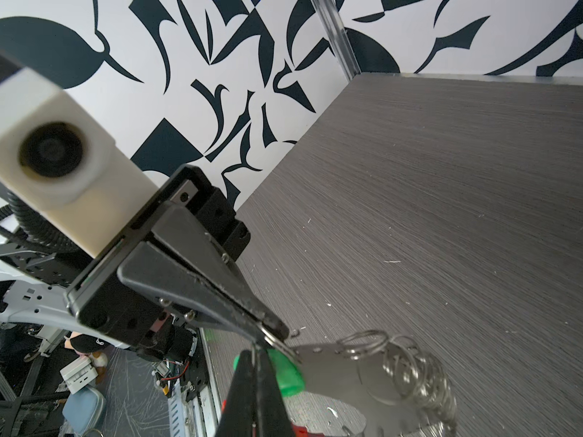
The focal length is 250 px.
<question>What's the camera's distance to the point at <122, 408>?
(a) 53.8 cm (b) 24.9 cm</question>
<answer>a</answer>
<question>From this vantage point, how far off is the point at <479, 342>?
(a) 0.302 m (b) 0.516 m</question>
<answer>a</answer>
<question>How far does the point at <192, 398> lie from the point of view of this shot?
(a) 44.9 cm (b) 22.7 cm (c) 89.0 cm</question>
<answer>a</answer>
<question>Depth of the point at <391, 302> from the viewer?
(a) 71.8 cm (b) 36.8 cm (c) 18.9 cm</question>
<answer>b</answer>
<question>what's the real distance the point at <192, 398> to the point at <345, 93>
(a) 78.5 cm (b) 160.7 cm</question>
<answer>a</answer>
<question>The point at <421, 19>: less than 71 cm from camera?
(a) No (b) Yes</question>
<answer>b</answer>
